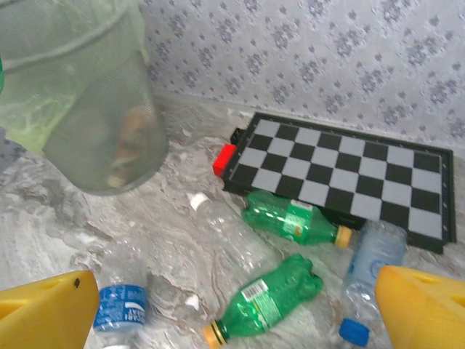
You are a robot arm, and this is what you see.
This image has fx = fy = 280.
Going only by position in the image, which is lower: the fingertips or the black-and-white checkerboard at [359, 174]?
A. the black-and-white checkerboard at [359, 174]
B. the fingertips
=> B
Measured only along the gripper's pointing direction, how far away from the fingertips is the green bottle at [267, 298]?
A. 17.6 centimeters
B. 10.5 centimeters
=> A
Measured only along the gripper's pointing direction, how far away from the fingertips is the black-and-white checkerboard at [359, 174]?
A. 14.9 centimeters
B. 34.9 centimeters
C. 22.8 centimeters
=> B
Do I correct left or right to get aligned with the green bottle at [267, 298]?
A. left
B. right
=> B
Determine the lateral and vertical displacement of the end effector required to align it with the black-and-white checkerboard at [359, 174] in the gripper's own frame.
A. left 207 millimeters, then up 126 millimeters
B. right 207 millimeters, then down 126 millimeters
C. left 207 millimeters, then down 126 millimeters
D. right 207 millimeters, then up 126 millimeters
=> B
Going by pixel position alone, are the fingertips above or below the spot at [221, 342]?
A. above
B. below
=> A
